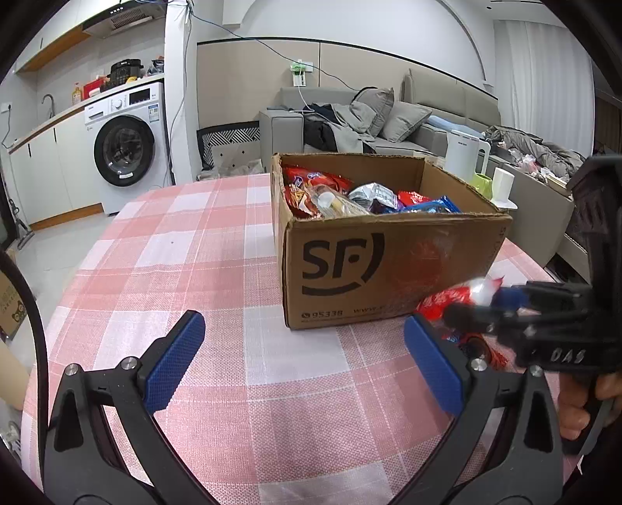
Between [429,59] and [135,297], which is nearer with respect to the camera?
[135,297]

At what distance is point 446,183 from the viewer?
31.6 centimetres

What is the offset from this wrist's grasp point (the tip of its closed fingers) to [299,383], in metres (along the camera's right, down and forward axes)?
(-0.006, 0.097, 0.064)

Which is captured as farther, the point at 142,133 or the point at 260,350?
the point at 142,133

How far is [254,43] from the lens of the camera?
1779 millimetres

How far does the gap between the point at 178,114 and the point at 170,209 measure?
161.6 cm

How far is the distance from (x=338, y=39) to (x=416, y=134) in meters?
1.379

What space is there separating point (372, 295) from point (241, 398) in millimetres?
158

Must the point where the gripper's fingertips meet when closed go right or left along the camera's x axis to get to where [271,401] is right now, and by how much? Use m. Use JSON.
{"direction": "left", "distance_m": 0.031}

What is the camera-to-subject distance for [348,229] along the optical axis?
173mm

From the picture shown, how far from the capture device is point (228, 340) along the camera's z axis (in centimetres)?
23.2

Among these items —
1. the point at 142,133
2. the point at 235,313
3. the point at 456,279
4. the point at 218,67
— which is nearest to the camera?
the point at 456,279

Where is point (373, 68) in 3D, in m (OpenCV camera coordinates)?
(0.785, -1.988, 2.136)

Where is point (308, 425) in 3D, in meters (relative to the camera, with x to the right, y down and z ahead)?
(0.003, 0.157, 0.159)

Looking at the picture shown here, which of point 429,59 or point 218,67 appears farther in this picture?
point 429,59

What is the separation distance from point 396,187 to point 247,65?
2.424m

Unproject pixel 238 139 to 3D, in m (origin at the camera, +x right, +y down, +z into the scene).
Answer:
(-0.716, -1.100, 2.339)

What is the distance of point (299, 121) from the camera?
163.9cm

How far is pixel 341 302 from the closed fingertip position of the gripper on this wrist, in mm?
97

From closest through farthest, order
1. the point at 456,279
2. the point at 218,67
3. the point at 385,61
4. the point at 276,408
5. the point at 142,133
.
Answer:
1. the point at 276,408
2. the point at 456,279
3. the point at 142,133
4. the point at 218,67
5. the point at 385,61

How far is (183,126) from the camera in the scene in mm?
1625

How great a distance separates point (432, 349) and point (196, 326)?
0.103 meters

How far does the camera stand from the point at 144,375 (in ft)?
0.189

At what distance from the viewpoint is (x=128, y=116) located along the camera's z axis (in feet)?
4.299

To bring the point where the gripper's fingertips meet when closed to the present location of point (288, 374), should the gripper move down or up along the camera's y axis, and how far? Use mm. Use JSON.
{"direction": "down", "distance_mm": 92}

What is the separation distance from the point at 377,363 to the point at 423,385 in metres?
0.054

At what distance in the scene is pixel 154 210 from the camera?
1.599 feet
